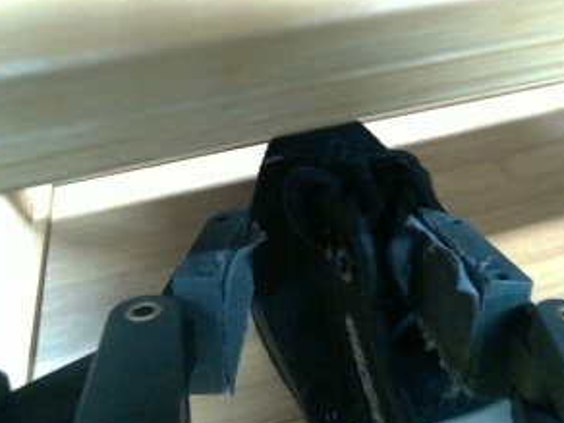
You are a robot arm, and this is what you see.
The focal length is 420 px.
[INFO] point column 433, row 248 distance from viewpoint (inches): 3.5
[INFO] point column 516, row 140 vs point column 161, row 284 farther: point column 516, row 140
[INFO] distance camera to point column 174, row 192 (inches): 11.0
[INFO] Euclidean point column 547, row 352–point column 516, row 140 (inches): 11.1
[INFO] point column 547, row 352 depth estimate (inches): 2.4
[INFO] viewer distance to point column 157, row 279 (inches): 9.3
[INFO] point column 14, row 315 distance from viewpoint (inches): 8.7
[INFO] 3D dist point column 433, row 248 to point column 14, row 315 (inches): 8.8
